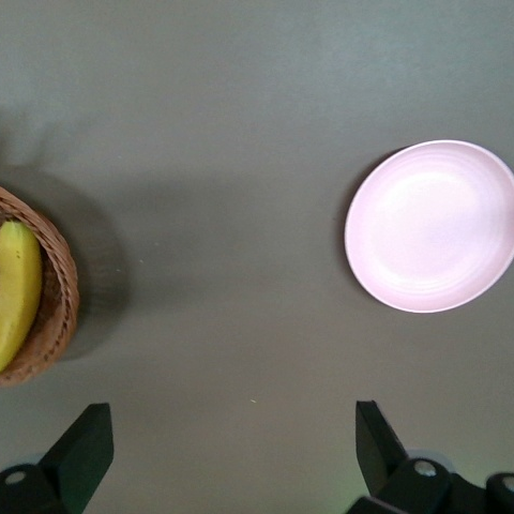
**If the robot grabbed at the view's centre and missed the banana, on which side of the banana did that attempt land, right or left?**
Right.

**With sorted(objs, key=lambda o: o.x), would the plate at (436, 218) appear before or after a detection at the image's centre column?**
After.

